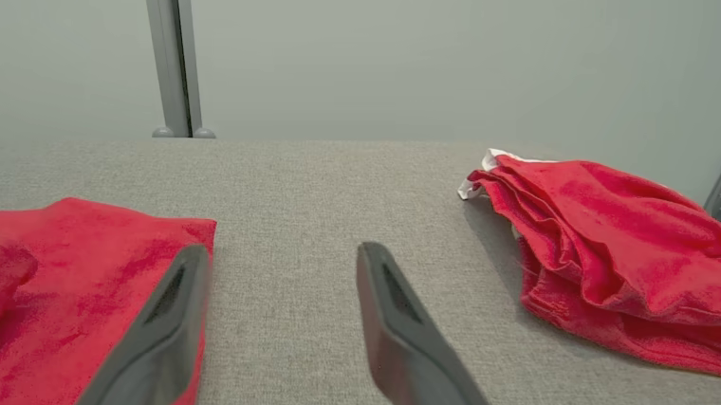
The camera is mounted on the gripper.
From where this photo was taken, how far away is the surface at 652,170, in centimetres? ~93.2 centimetres
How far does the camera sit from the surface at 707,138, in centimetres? ~91.6 centimetres
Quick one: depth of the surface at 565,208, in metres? ~0.282 metres
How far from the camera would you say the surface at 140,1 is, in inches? ~26.5 inches
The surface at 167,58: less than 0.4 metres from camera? nope
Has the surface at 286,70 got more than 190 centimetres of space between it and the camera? nope
